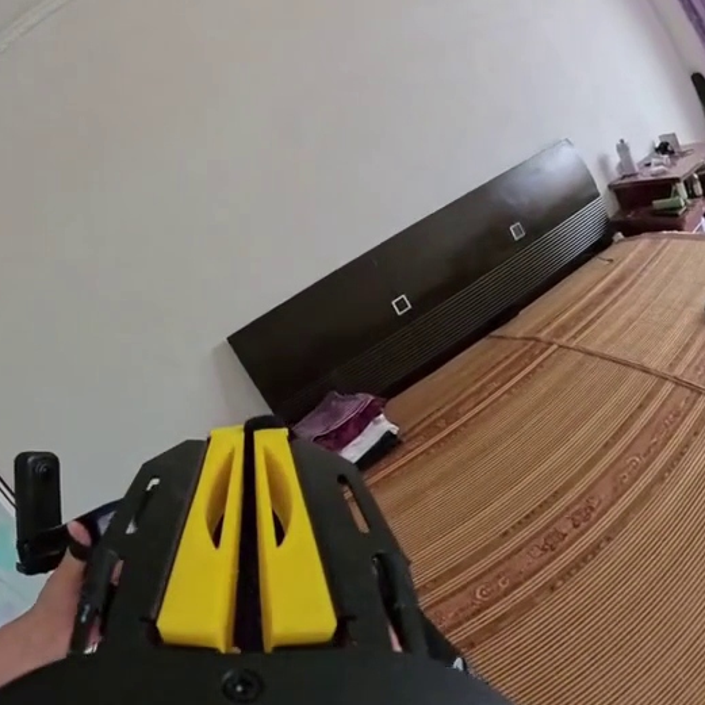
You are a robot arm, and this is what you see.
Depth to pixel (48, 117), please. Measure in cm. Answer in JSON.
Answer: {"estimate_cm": 84.6}
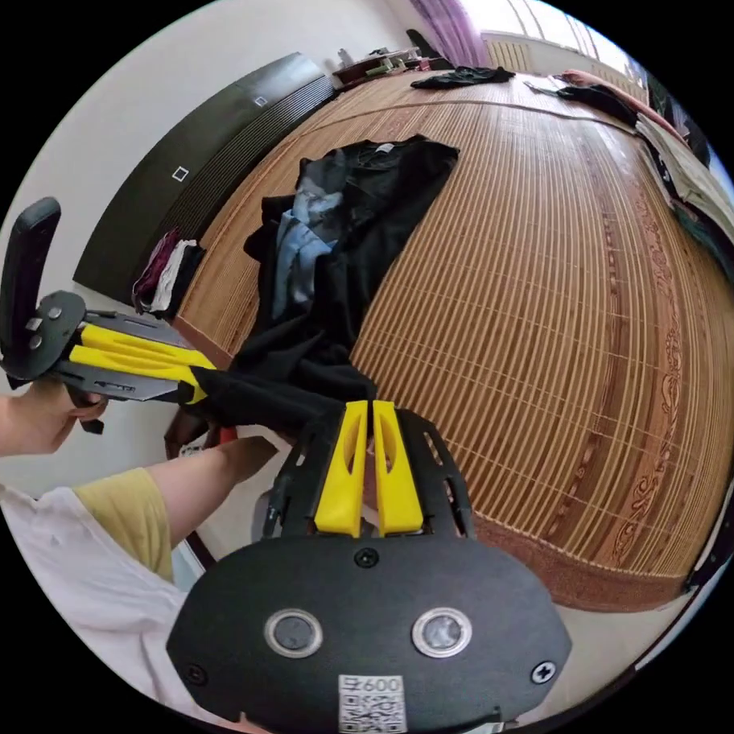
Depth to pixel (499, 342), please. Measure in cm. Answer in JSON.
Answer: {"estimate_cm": 23.4}
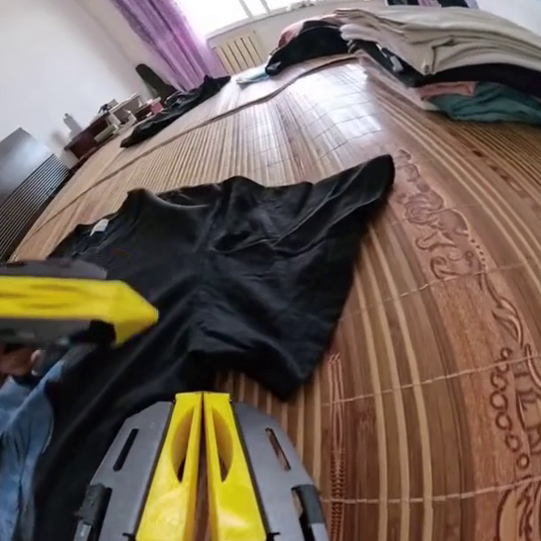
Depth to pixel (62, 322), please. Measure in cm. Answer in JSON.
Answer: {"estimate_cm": 11.4}
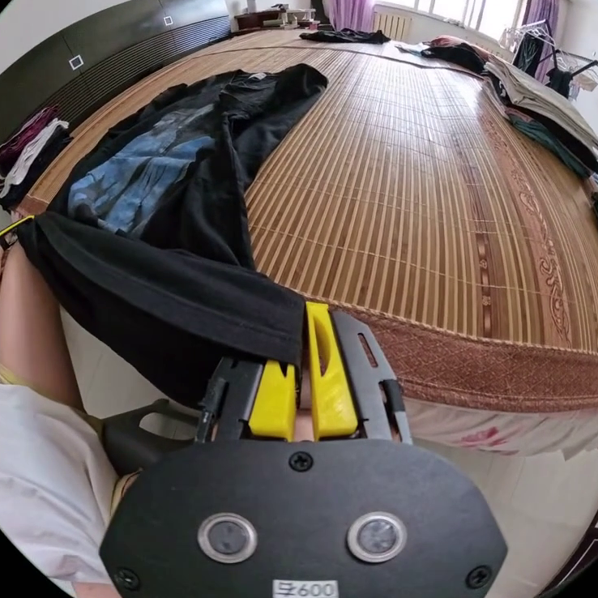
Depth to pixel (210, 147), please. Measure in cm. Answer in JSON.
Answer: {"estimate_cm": 26.0}
